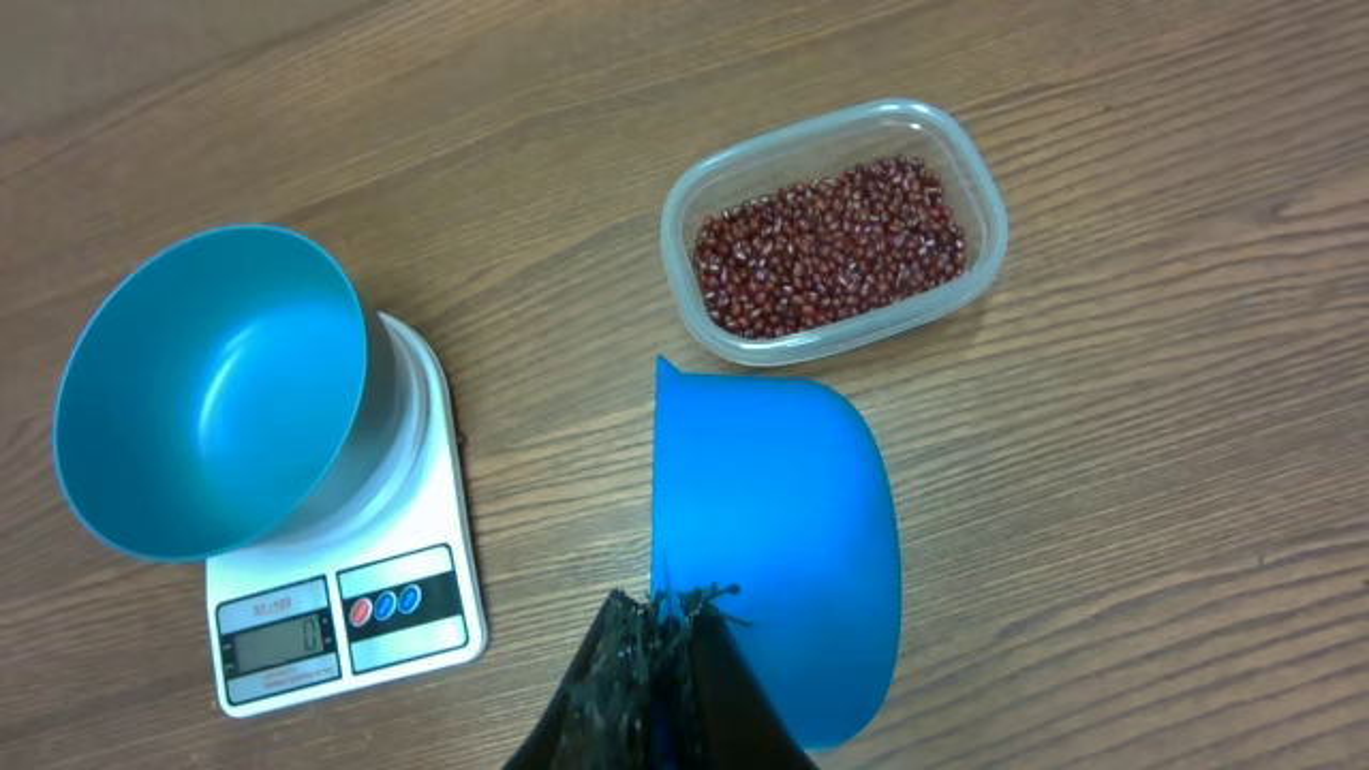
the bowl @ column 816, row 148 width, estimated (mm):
160
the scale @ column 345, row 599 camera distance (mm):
374
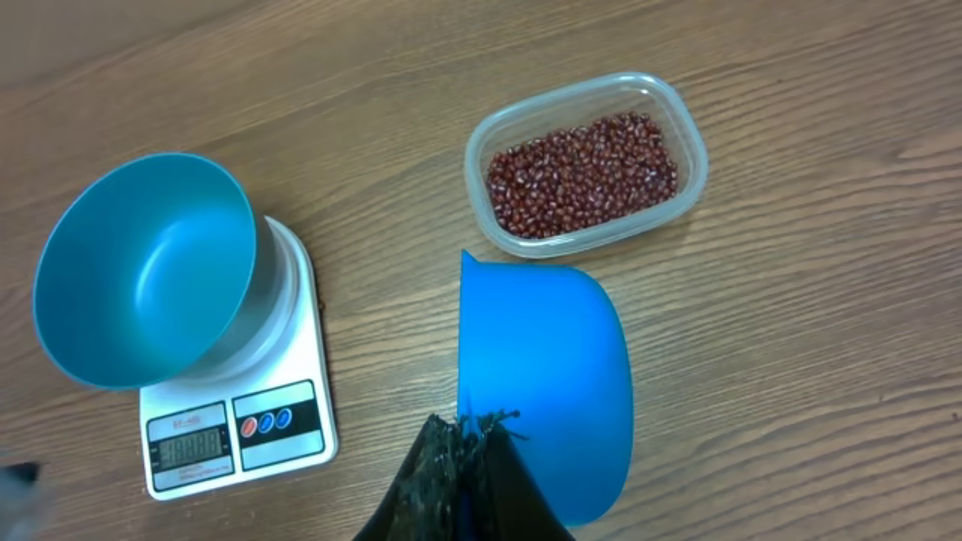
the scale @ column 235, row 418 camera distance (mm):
373
